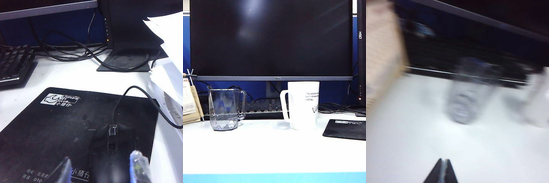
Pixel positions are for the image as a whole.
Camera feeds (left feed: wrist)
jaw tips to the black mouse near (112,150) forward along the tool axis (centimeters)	8.2
